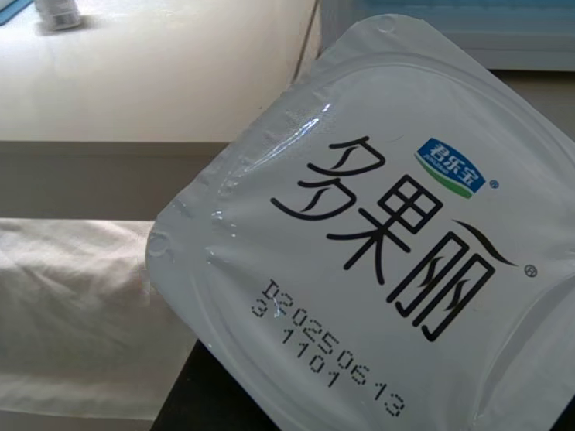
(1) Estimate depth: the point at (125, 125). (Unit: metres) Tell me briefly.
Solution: It's roughly 0.504 metres from the lens.
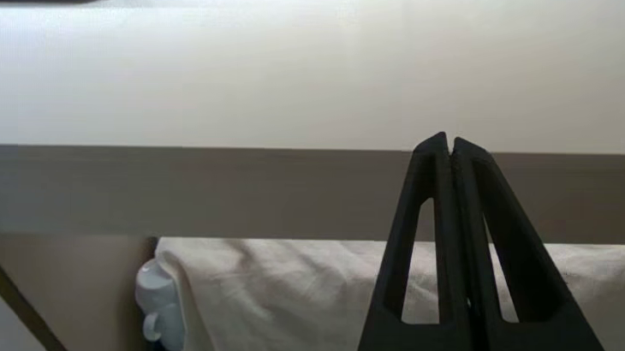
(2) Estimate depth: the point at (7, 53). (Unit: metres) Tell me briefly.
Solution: It's roughly 0.527 metres from the lens.
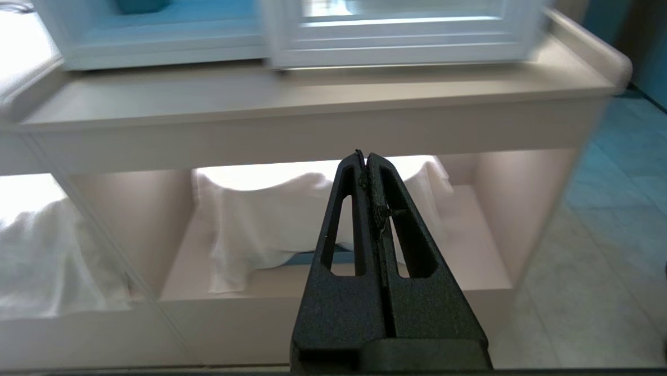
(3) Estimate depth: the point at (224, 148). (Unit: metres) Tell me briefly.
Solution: It's roughly 0.544 metres from the lens.
